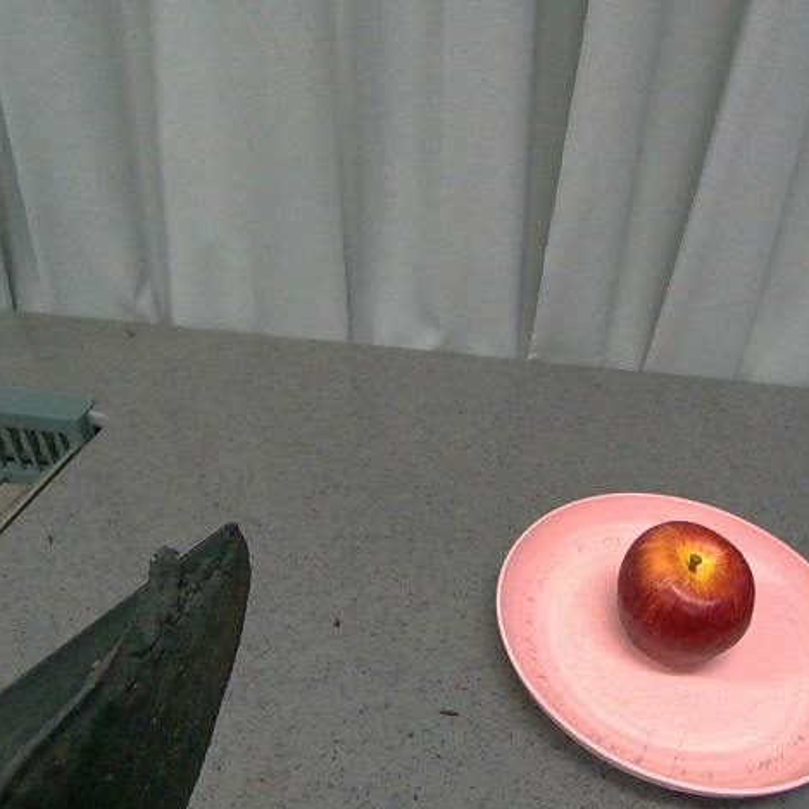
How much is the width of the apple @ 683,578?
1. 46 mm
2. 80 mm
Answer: 2
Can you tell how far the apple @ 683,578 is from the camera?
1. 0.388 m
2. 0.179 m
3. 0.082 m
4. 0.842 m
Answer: 1
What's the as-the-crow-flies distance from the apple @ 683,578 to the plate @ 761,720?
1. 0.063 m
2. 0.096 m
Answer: 2
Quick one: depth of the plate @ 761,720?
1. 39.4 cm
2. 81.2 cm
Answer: 1
